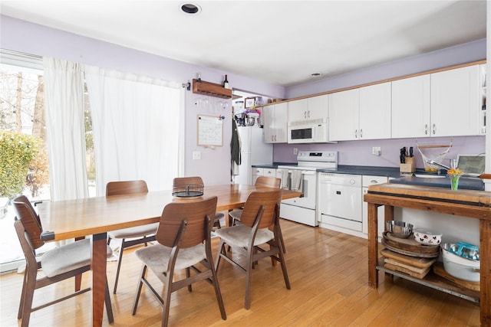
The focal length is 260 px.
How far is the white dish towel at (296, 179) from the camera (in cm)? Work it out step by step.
Edge pixels: (296, 170), (296, 191)
Actual size ≈ 33.4 cm
Size in pixels = 191 - 170 = 21 px
Distance = focal length × actual size / size in pixels = 260 × 33.4 / 21 = 413.5 cm
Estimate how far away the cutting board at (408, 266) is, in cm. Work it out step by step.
Edge pixels: (384, 260), (425, 270)
Actual size ≈ 33.3 cm
Size in pixels = √((425 - 384)² + (270 - 260)²) = 42 px
Distance = focal length × actual size / size in pixels = 260 × 33.3 / 42 = 206.1 cm
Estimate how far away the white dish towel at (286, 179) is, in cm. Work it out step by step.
Edge pixels: (285, 169), (285, 189)
Actual size ≈ 33.1 cm
Size in pixels = 189 - 169 = 20 px
Distance = focal length × actual size / size in pixels = 260 × 33.1 / 20 = 430.3 cm
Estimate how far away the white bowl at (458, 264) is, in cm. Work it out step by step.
Edge pixels: (461, 241), (461, 279)
Actual size ≈ 26.9 cm
Size in pixels = 279 - 241 = 38 px
Distance = focal length × actual size / size in pixels = 260 × 26.9 / 38 = 184.1 cm
